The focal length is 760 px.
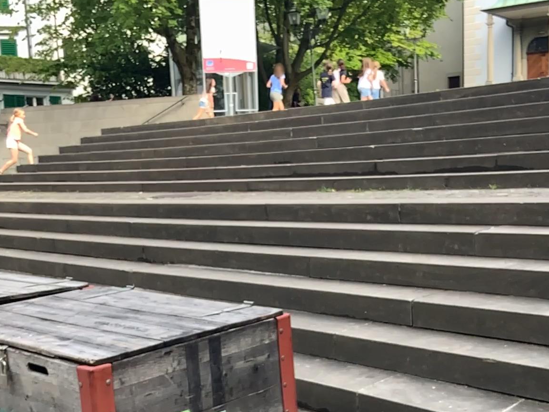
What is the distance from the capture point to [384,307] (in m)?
4.26

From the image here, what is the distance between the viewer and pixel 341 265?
4.96 meters

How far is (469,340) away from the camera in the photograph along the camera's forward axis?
3711 mm

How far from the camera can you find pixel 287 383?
268 centimetres

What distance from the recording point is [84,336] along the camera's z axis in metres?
2.45

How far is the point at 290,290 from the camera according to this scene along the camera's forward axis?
15.8 feet

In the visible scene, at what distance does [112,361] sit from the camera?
225 cm

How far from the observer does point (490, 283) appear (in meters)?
4.17
